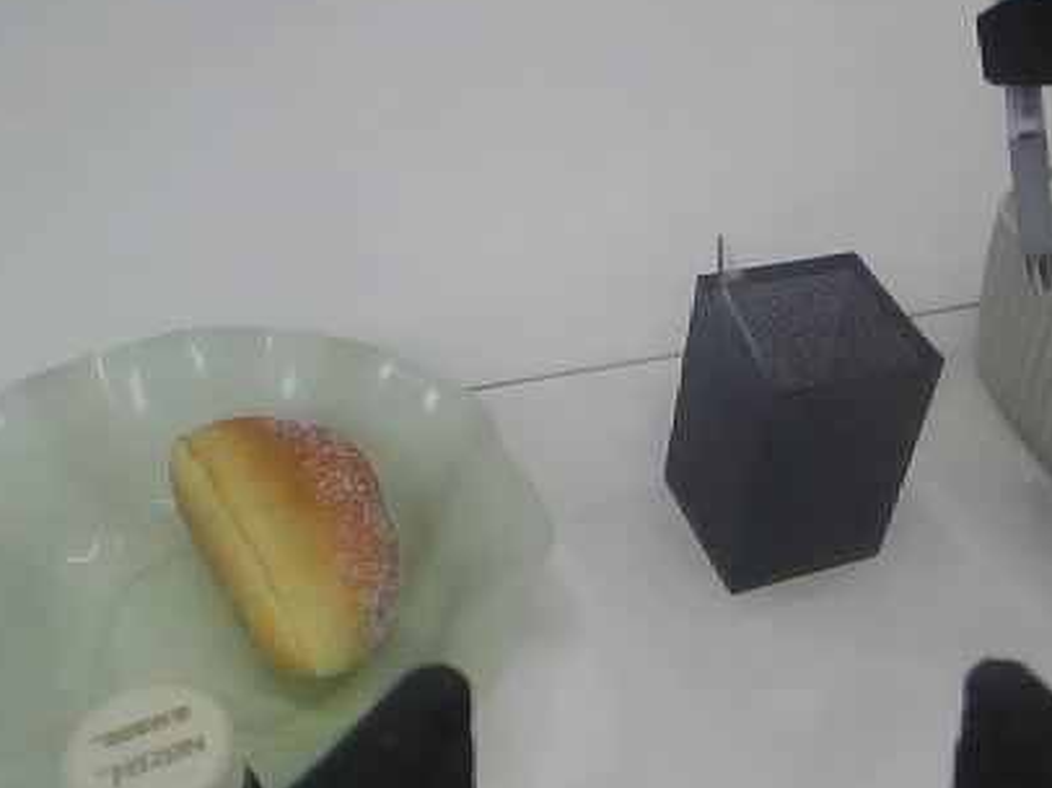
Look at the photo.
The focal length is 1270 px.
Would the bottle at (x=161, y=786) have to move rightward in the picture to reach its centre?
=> Yes.
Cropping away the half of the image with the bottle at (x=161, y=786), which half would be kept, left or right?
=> Right.
